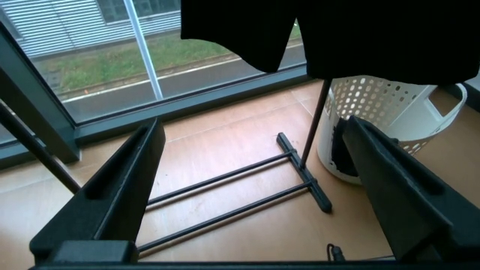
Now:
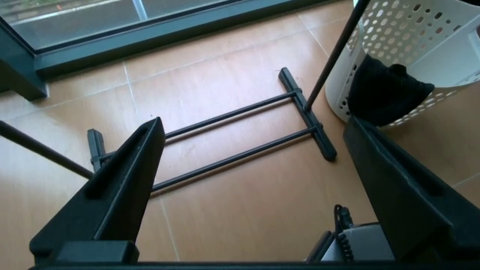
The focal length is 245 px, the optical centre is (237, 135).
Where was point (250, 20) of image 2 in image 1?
[250, 96]
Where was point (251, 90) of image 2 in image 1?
[253, 152]
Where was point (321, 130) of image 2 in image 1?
[316, 185]
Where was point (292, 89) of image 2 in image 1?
[288, 150]
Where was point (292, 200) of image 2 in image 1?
[293, 250]
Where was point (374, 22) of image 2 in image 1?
[349, 94]
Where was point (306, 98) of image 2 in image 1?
[300, 157]
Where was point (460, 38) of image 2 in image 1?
[418, 104]
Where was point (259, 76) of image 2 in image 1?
[259, 140]
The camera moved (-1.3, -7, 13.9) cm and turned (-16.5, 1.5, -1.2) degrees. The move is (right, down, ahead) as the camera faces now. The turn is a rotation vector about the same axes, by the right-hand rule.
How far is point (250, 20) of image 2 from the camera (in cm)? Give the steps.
Same point in image 1: (250, 96)
Lens distortion: small
Without the rotation = (250, 96) rotated by (16.5, -1.5, 1.2) degrees = (246, 18)
Shift in x = 246 - 250 = -4 px, too small to triangulate
Estimated depth ≈ 122.8 cm
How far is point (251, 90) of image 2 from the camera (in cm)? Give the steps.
Same point in image 1: (253, 152)
Lens distortion: small
Without the rotation = (253, 152) rotated by (16.5, -1.5, 1.2) degrees = (247, 81)
Shift in y = 81 - 90 = -9 px, too small to triangulate
Estimated depth ≈ 104.6 cm
